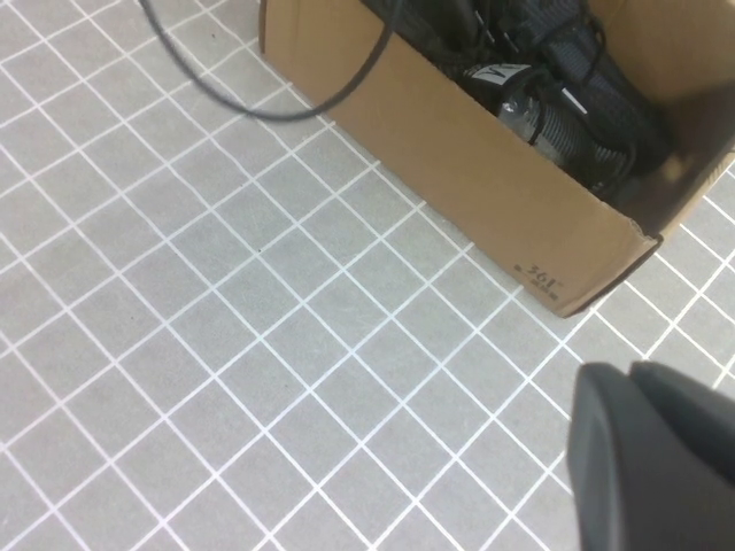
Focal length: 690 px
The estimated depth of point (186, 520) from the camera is 408 mm.
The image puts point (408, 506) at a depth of 431 mm.
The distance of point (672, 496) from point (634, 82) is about 581 mm.
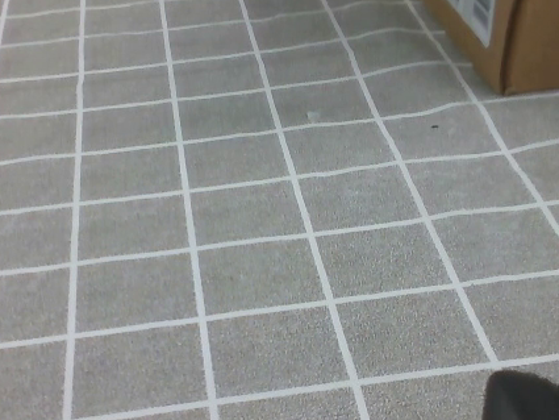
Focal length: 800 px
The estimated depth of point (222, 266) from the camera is 316 mm.
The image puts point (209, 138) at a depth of 386 mm.
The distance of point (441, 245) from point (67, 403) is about 156 mm.
